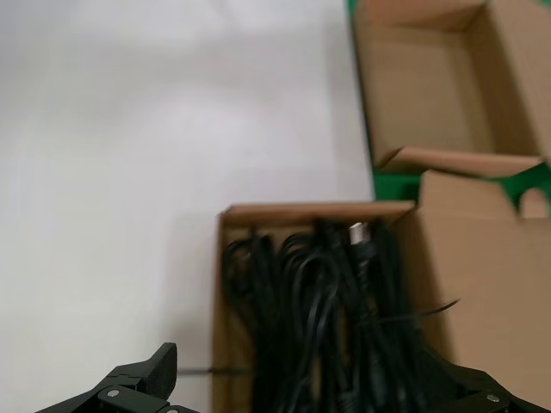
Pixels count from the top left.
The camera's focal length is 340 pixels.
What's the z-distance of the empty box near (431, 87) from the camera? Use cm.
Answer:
45.1 centimeters
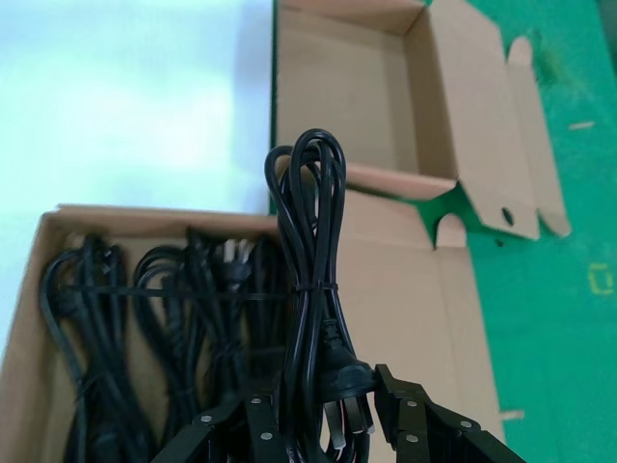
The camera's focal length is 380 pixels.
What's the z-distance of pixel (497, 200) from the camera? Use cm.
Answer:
42.9 centimeters
